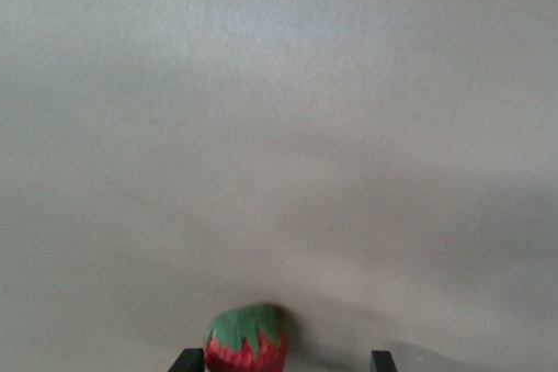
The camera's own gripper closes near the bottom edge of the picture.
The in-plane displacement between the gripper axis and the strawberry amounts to 0.015 meters to the left and 0.018 meters up.
